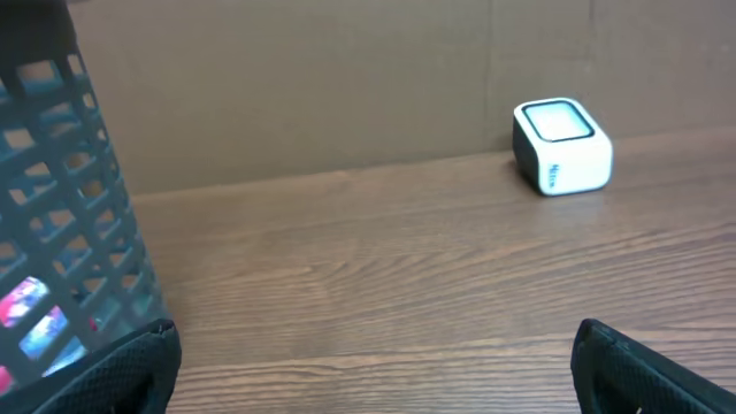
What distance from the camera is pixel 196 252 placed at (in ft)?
1.52

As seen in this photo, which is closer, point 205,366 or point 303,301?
point 205,366

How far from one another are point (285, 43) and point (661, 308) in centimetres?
55.0

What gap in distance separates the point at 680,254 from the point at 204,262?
0.50m

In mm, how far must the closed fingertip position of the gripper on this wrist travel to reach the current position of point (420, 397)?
198

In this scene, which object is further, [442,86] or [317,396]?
[442,86]

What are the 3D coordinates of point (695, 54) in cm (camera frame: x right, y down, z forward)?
(47.9, -22.6, 54.4)

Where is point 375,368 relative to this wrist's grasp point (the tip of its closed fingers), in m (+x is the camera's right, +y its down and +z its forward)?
(0.005, 0.090, 0.192)

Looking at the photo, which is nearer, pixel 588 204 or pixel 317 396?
pixel 317 396

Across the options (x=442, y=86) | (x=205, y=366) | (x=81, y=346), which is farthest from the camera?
(x=442, y=86)

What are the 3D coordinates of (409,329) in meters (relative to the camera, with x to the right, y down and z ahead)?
(0.034, 0.103, 0.317)

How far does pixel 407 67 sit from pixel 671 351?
0.46 m

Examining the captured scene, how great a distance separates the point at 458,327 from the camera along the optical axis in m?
0.31

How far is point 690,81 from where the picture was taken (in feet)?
1.84

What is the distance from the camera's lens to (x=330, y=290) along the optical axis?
372 millimetres

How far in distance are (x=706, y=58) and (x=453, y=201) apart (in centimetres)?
44.6

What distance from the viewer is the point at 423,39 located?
545 millimetres

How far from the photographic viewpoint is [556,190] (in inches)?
18.34

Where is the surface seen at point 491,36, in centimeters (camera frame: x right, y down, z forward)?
(17.7, -25.0, 54.0)

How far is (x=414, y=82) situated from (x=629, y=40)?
31.5 cm

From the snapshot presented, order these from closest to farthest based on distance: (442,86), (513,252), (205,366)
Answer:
(205,366) < (513,252) < (442,86)

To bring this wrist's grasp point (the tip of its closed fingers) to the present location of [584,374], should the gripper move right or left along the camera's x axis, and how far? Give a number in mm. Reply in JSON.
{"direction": "right", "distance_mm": 49}

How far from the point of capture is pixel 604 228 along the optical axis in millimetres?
401

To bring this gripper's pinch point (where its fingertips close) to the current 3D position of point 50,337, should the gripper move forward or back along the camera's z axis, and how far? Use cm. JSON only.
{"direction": "forward", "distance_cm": 8.7}

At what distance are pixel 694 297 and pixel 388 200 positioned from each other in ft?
1.09

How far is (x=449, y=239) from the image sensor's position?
0.42 meters

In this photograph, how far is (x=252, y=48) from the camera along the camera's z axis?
559 mm
